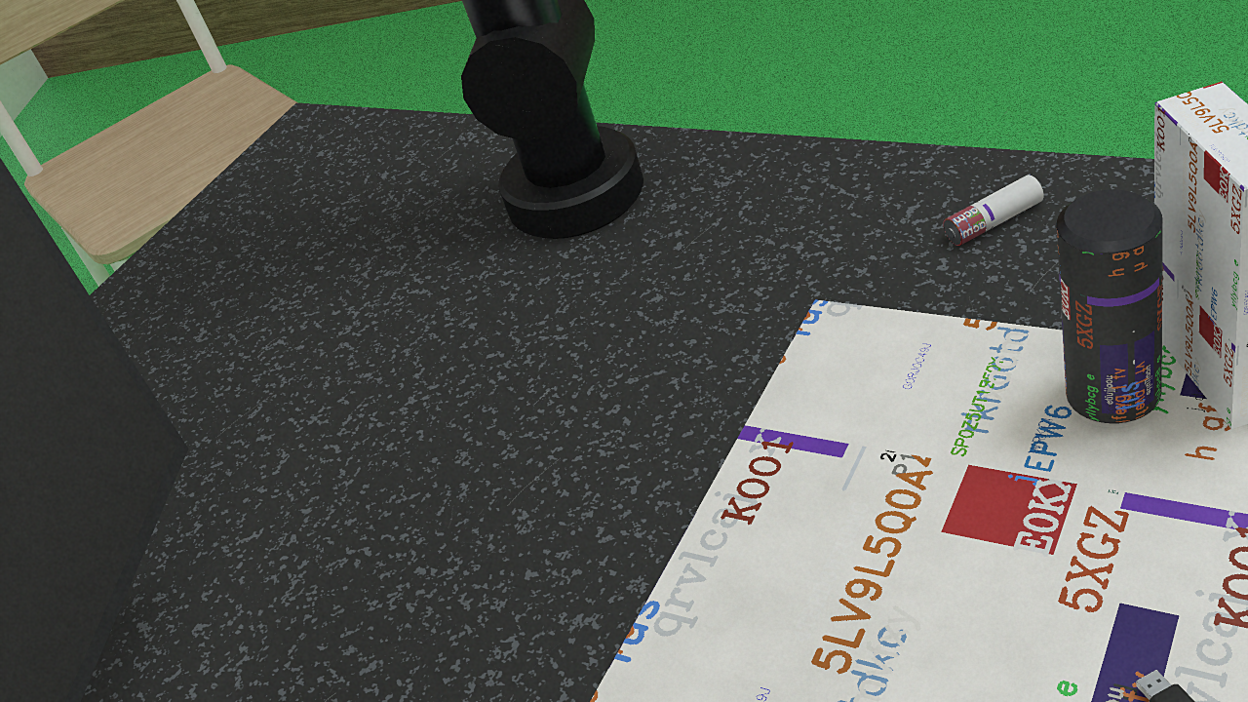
Operator: I need the actual distance from point (x=658, y=590) to the battery at pixel (x=993, y=210), not the on-screen one.
Robot: 36.5 cm
Operator: Need the closer of the battery at pixel (x=993, y=210) and the box at pixel (x=1205, y=241) to the camera.
Robot: the box
Operator: What margin of depth does point (x=483, y=136) have over the can at pixel (x=1111, y=304)?
Robot: 49.6 cm
Operator: Tell me the distance from the viewpoint to point (x=83, y=610).
Robot: 69.8 cm
